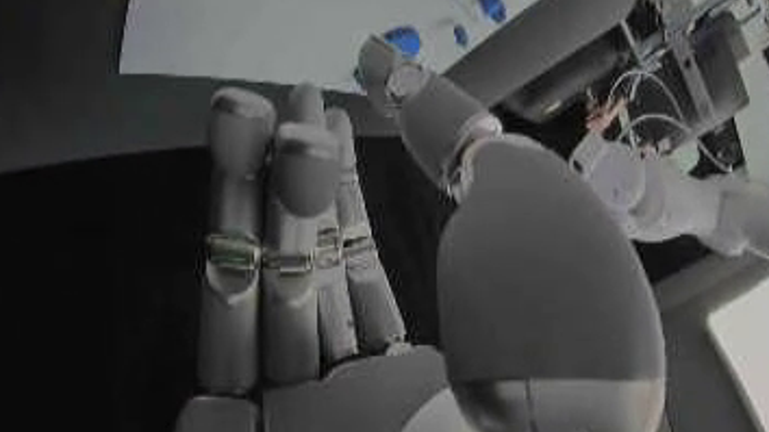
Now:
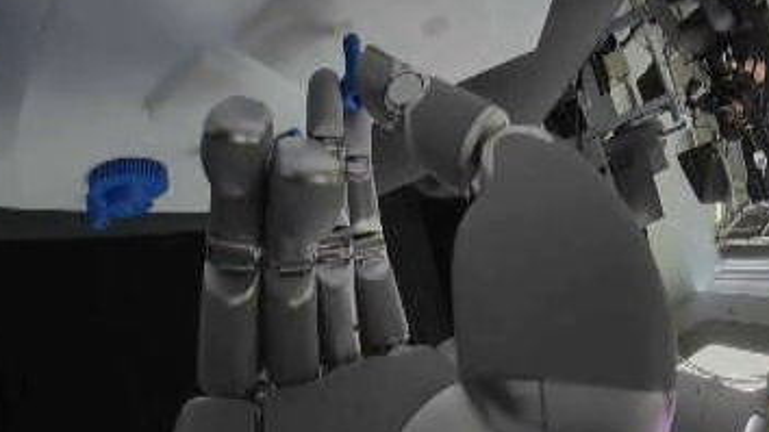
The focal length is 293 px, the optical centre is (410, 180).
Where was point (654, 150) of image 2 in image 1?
[736, 39]
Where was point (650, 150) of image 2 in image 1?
[731, 39]
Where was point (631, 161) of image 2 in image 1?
[714, 51]
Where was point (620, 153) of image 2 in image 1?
[703, 43]
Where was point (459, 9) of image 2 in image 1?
out of view
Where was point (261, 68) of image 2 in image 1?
out of view
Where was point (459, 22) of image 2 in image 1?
out of view
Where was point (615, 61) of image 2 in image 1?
out of view
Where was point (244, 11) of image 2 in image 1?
out of view
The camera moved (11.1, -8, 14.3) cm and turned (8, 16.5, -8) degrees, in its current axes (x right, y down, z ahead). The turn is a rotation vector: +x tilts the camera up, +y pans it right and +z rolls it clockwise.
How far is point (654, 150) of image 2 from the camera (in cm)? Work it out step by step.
In image 1: (736, 39)
Lens distortion: too large to triangulate
Depth ≈ 109.7 cm
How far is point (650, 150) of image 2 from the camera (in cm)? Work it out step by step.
In image 1: (731, 39)
Lens distortion: too large to triangulate
Depth ≈ 110.3 cm
